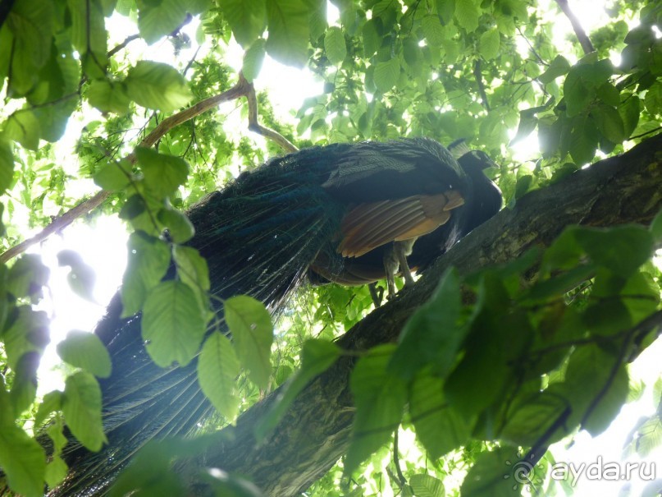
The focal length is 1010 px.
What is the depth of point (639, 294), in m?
0.726
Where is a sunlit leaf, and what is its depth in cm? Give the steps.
Location: (251, 336)
Edges: (240, 295), (265, 387)
Size in pixels = √((265 - 240)² + (387 - 295)²) = 95 px
Real size ≈ 7.5 cm
Depth = focal length · real size / size in pixels = 1010 · 7.5 / 95 = 79.7 cm
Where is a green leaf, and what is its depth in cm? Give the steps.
Location: (486, 349)
Edges: (467, 415), (503, 282)
Size in pixels = √((503 - 467)² + (415 - 282)²) = 138 px
Real size ≈ 9.6 cm
Depth = focal length · real size / size in pixels = 1010 · 9.6 / 138 = 70.3 cm
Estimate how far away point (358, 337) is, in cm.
116.6
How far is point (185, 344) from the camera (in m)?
0.795
